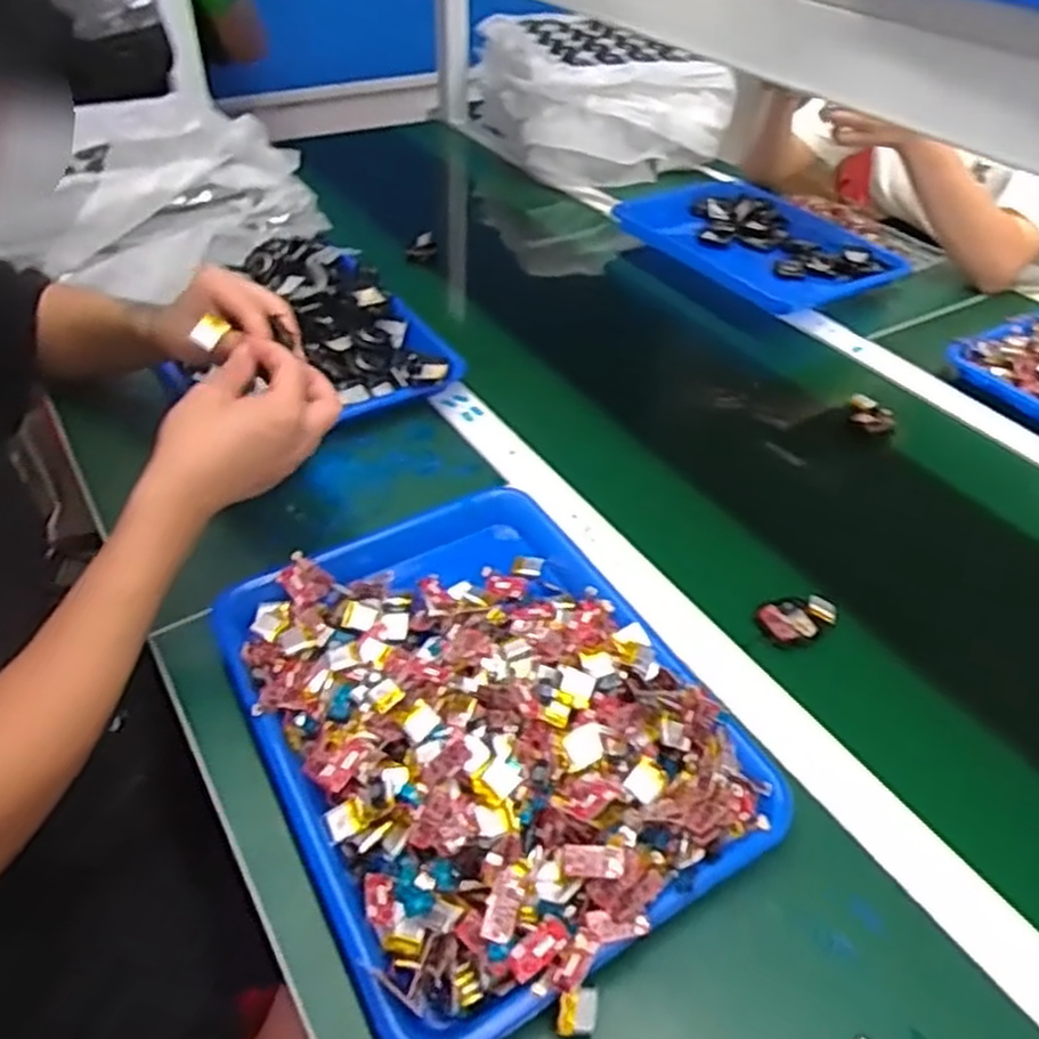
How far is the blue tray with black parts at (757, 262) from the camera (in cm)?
112.1
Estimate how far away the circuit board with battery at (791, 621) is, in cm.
60.3
